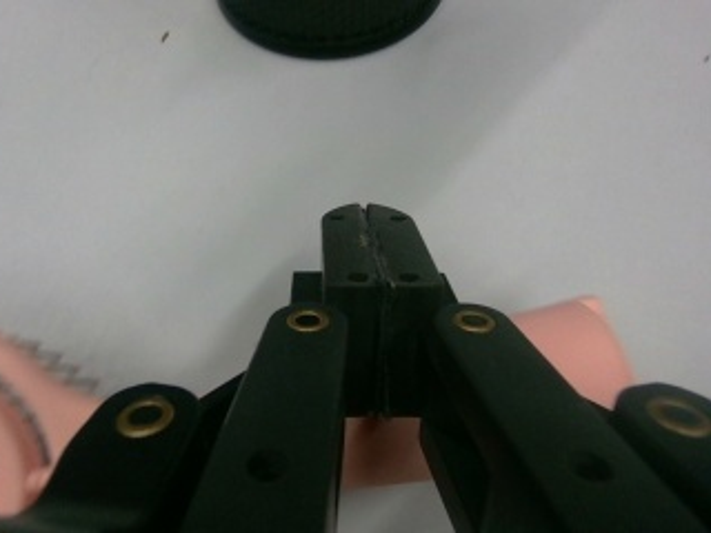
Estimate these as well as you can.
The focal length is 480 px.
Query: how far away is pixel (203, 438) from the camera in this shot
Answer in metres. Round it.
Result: 0.06m
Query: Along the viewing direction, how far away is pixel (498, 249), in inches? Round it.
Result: 5in
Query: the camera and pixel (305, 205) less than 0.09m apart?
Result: no
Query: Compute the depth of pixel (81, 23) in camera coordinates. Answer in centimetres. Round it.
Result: 17cm
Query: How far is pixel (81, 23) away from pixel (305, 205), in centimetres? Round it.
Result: 12cm
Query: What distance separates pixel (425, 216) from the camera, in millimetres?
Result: 139mm
